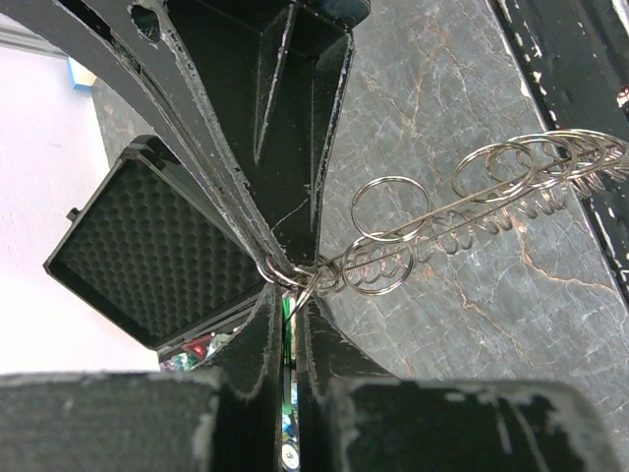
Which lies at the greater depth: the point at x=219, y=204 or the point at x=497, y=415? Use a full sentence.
In terms of distance to the camera, between the point at x=219, y=204 and the point at x=497, y=415 the larger belongs to the point at x=219, y=204.

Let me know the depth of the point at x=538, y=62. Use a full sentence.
The range from the camera to the point at x=538, y=62 is 33.2 cm.

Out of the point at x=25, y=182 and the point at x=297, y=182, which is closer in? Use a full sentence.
In this photo, of the point at x=25, y=182 and the point at x=297, y=182, the one closer to the camera is the point at x=297, y=182.

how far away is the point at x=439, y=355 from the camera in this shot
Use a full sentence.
The camera sees the point at x=439, y=355 at a depth of 40.6 cm.

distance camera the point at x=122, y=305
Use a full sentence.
The point at x=122, y=305 has a depth from the camera of 62.9 cm.

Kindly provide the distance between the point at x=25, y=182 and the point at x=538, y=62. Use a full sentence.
The point at x=25, y=182 and the point at x=538, y=62 sit about 79.2 cm from each other.

